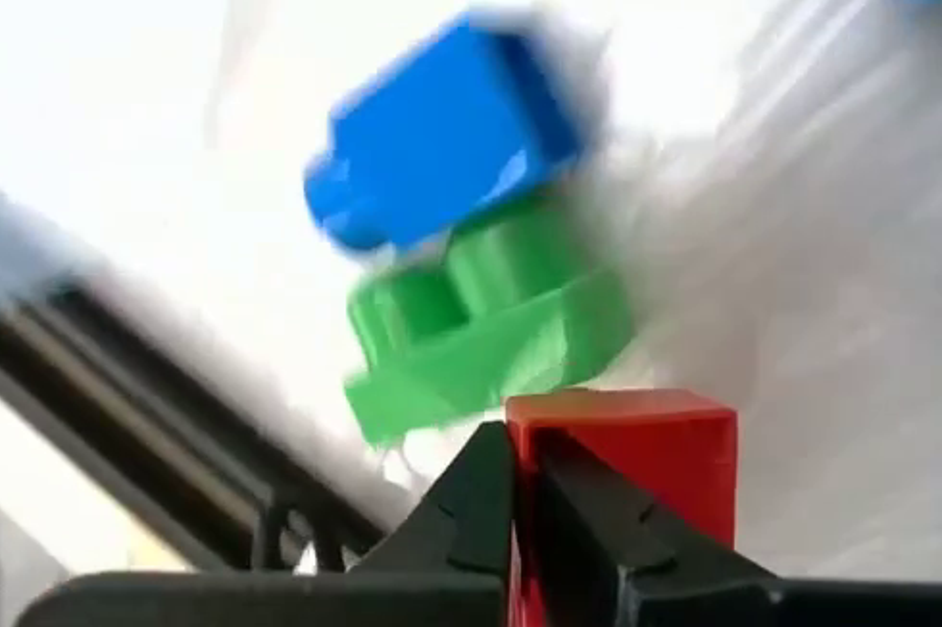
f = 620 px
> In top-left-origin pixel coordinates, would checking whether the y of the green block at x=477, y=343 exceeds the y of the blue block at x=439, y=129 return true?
Yes.
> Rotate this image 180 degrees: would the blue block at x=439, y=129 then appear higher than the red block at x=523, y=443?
No.
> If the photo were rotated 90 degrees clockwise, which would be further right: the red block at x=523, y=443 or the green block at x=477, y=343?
The green block.
